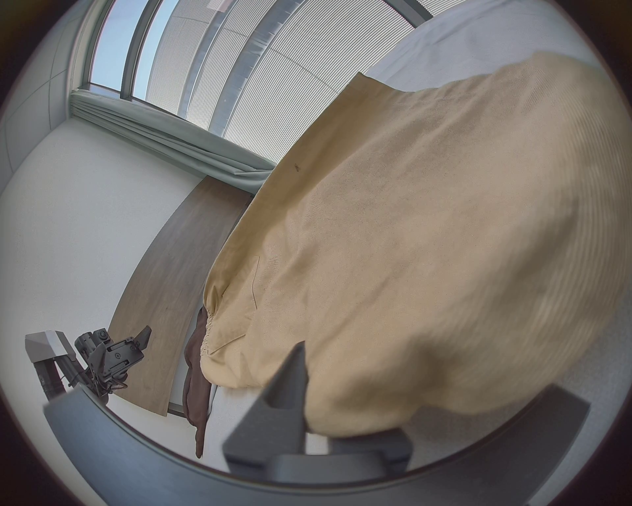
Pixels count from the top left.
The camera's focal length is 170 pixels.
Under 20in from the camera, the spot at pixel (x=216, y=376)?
Yes.

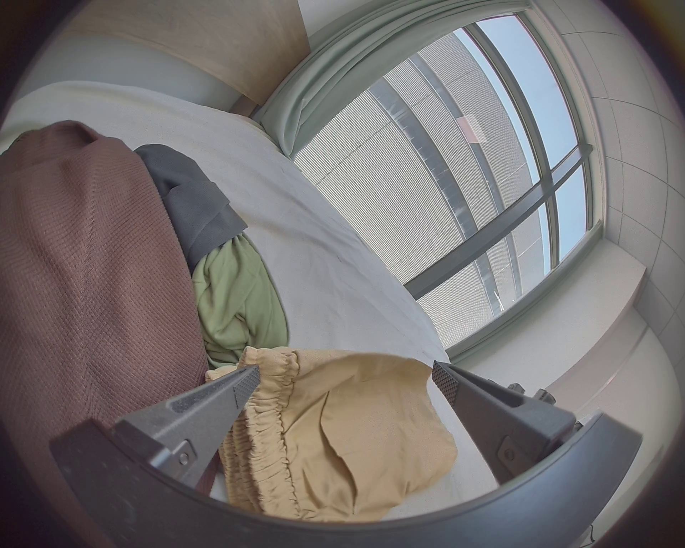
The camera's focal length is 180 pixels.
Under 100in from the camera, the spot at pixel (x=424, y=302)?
Yes.

